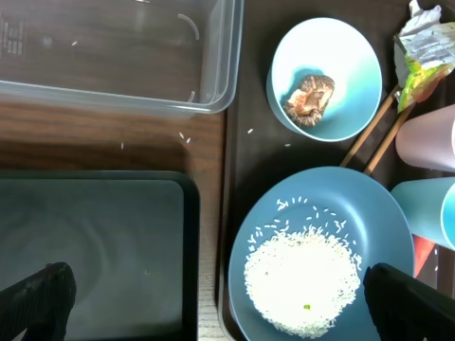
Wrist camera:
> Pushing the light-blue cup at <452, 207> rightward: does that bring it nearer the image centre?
No.
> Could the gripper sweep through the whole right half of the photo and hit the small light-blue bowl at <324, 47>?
Yes.
